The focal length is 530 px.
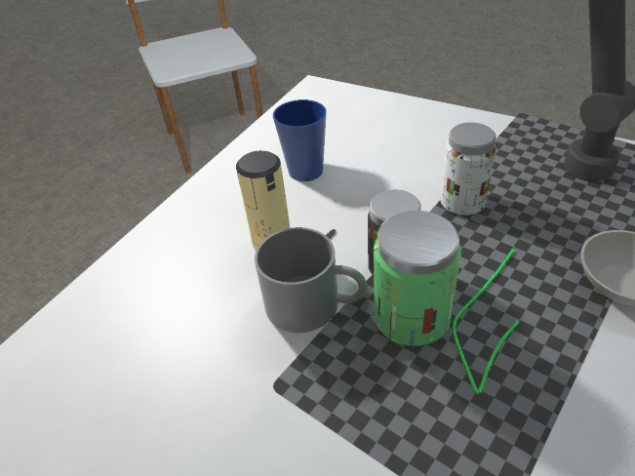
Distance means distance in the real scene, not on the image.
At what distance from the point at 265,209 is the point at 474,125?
293mm

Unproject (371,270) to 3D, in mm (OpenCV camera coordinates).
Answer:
(66, 40, 657)

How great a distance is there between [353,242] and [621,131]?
2336mm

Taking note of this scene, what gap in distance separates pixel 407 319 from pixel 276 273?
7.05 inches

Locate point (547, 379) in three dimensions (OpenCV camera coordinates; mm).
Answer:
(238, 147, 542)

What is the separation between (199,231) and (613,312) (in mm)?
534

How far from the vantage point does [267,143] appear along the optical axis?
0.90 meters

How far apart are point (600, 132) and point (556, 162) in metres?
0.10

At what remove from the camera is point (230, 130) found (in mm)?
2745

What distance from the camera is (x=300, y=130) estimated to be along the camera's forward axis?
0.74 metres

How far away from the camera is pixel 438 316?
1.809ft

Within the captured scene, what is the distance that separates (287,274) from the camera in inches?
26.11

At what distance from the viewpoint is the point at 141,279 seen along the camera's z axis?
0.69 metres

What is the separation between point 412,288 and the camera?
515 millimetres

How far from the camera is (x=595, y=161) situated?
74.7cm

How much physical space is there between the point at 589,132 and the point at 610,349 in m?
0.33

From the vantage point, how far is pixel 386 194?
2.017ft

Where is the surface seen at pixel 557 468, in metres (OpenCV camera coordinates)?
(0.218, 0.210, 0.477)
